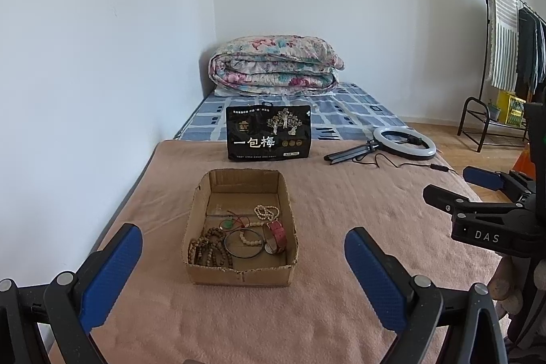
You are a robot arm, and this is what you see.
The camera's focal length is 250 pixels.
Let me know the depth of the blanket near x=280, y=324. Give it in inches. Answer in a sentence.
The blanket near x=280, y=324 sits 11.4 inches from the camera.
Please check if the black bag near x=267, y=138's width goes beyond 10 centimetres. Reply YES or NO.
YES.
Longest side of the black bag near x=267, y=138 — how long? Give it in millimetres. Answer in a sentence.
Judging from the image, the black bag near x=267, y=138 is about 234 millimetres long.
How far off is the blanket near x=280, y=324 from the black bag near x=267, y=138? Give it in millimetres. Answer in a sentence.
Measured point to point, the black bag near x=267, y=138 and the blanket near x=280, y=324 are 475 millimetres apart.
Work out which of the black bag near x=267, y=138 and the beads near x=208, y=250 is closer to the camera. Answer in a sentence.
For the black bag near x=267, y=138 versus the beads near x=208, y=250, closer to the camera is the beads.
